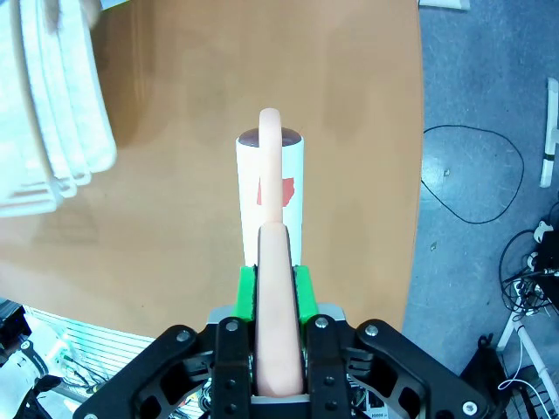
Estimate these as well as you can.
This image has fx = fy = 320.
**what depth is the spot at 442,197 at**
approximately 122.6 centimetres

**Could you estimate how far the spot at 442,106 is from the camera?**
approximately 108.6 centimetres

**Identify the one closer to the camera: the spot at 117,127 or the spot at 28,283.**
the spot at 117,127

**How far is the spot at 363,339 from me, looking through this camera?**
approximately 10.0 centimetres

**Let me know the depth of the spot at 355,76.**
approximately 35.5 centimetres

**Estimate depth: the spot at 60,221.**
approximately 50.9 centimetres

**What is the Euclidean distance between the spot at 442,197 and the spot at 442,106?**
approximately 38.7 centimetres

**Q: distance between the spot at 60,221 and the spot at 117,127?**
approximately 24.5 centimetres

